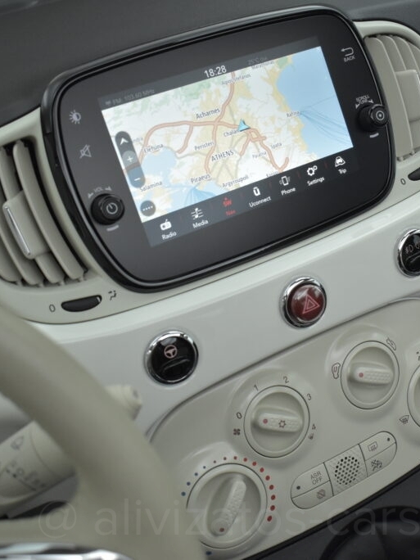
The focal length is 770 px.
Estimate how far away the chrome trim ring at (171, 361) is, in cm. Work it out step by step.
Edge pixels: (171, 331), (171, 385)
Actual span ~ 3.1 cm
Span in pixels = 385 - 331 = 54 px
Distance = focal length * actual span / span in pixels = 770 * 3.1 / 54 = 44.2 cm
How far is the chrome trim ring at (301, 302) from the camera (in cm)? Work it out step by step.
Edge pixels: (304, 277), (304, 327)
Actual span ~ 3.1 cm
Span in pixels = 327 - 277 = 50 px
Distance = focal length * actual span / span in pixels = 770 * 3.1 / 50 = 47.7 cm
